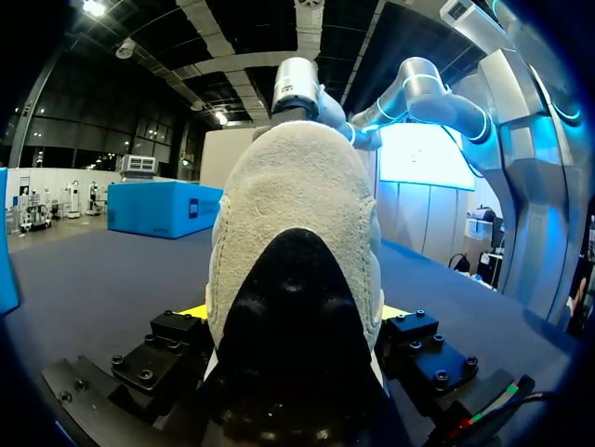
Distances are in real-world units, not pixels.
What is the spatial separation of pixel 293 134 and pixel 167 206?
0.449 m

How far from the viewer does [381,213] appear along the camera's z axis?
2.119m

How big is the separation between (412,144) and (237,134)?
2248 mm

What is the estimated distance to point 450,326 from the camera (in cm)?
13.4

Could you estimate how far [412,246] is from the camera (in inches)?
85.00

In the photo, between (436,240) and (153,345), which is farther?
(436,240)

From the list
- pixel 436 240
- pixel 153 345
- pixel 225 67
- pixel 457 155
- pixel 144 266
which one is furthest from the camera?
pixel 225 67

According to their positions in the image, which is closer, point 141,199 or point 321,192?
point 321,192

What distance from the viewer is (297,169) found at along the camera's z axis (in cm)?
7.6

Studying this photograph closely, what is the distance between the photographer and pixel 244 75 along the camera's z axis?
13.594 ft

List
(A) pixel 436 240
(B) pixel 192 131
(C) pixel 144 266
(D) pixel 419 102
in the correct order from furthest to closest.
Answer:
(B) pixel 192 131, (A) pixel 436 240, (D) pixel 419 102, (C) pixel 144 266

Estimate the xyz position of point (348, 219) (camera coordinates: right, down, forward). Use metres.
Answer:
(0.020, -0.003, 0.073)

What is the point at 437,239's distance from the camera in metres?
2.052

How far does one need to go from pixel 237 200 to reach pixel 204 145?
3.088 meters

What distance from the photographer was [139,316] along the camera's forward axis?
12.0 centimetres

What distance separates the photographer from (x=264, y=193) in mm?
75

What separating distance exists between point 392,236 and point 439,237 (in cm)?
72.2

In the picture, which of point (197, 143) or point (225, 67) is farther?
point (197, 143)

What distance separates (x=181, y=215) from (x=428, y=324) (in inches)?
20.57

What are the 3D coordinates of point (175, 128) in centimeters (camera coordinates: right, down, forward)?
(-406.8, -333.5, 510.2)

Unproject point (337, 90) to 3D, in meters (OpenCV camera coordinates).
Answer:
(1.278, -4.166, 4.829)

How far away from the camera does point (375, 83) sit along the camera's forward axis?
12.803 ft

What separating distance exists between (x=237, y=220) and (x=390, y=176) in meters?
2.059
